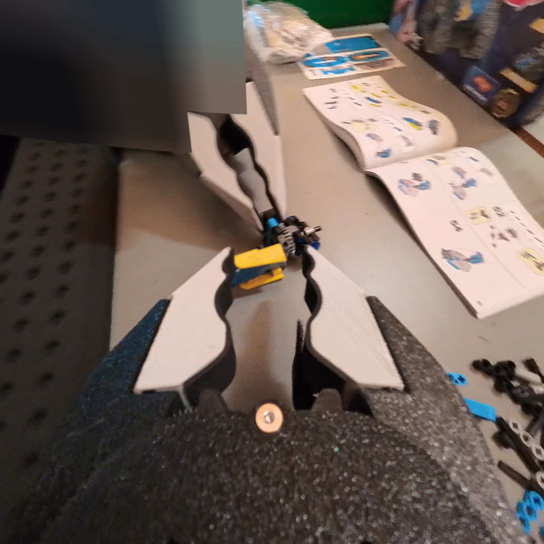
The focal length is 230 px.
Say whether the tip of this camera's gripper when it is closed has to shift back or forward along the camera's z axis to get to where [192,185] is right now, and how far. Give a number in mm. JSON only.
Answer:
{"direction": "forward", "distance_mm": 102}

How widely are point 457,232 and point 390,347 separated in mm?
219

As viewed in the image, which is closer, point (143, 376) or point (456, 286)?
point (143, 376)

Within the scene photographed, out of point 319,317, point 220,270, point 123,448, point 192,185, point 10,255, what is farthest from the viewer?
point 192,185

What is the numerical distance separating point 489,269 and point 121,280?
0.330 metres

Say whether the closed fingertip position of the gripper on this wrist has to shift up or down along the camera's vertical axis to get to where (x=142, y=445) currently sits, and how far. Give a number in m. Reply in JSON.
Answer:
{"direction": "down", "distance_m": 0.051}

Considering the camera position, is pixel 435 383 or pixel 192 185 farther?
pixel 192 185

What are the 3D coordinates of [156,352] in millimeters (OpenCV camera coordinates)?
(-36, 25, 71)

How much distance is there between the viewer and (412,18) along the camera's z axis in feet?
1.262

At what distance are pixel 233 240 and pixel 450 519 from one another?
20.8 centimetres

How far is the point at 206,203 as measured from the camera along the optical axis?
243 mm

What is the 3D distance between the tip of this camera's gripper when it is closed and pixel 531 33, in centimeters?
40.1

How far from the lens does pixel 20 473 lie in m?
0.125

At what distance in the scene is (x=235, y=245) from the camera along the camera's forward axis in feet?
0.720

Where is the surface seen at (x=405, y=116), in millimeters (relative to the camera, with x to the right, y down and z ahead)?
(166, -193, 283)

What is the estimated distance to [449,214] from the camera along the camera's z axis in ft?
0.757

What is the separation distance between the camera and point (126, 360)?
0.225 feet

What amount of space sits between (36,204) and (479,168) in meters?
0.449

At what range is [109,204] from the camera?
0.750 feet

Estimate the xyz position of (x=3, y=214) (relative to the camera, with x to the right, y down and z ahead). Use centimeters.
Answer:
(-24.2, -5.2, 20.6)

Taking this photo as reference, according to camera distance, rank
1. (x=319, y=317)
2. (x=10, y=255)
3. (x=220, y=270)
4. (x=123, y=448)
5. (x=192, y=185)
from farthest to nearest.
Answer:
(x=192, y=185), (x=10, y=255), (x=220, y=270), (x=319, y=317), (x=123, y=448)

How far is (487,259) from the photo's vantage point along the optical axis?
0.213m

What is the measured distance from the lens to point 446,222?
8.94 inches

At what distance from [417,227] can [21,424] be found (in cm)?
33.3

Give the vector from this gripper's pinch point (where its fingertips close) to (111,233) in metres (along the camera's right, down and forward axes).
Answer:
(-0.152, -0.021, 0.066)

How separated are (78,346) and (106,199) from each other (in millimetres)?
147

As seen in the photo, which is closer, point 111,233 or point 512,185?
point 111,233
